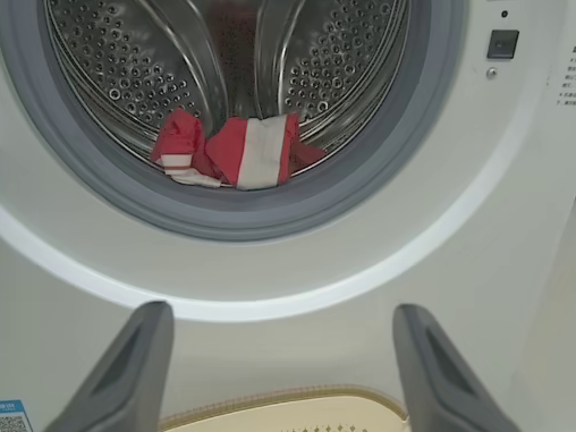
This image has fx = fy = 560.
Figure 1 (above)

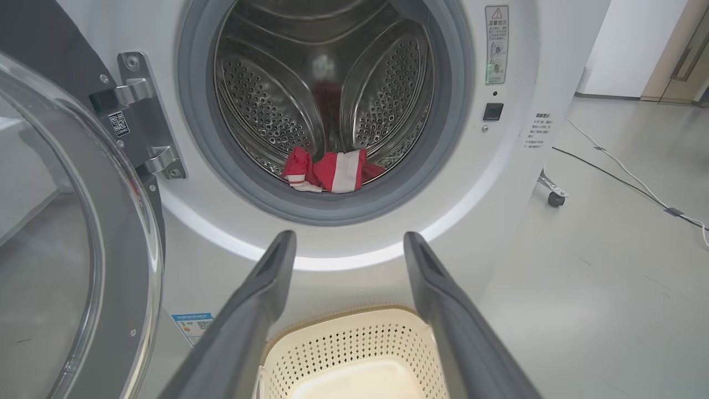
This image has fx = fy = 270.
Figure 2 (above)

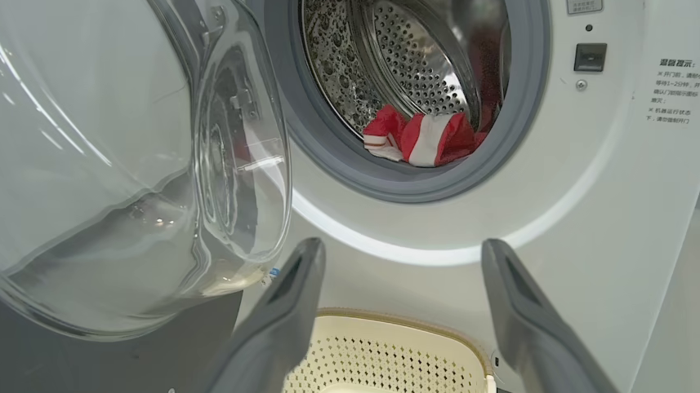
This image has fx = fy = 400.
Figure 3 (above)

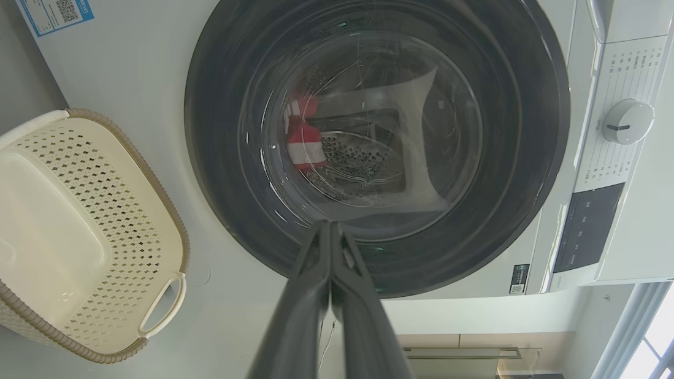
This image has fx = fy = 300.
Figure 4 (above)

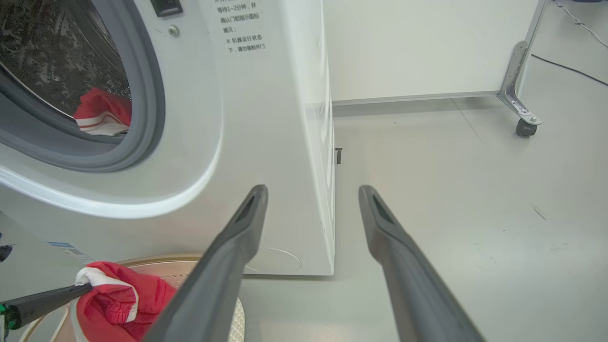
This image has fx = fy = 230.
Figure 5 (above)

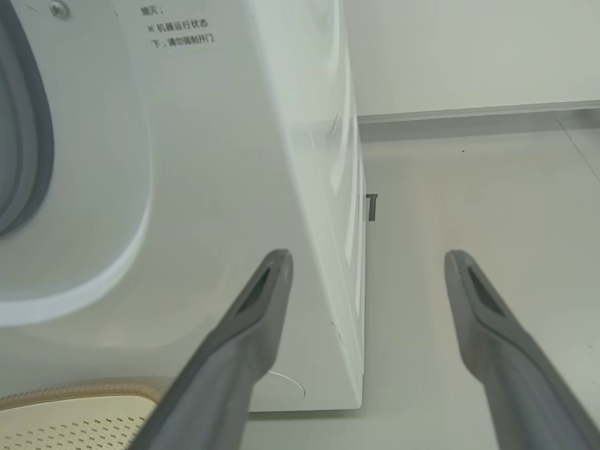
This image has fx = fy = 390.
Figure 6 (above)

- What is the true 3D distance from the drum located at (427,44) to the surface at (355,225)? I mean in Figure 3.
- about 39.0 cm
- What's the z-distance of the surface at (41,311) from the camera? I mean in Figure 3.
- about 19.8 cm
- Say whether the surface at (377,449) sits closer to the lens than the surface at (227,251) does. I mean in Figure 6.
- no
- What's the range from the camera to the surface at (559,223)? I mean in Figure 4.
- about 35.9 cm
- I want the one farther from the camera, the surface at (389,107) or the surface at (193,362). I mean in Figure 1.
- the surface at (193,362)
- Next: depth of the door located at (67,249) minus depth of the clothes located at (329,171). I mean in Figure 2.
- about -23.9 cm
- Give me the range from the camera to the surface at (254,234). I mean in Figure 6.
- about 24.9 cm
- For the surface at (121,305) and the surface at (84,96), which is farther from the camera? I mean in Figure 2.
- the surface at (121,305)
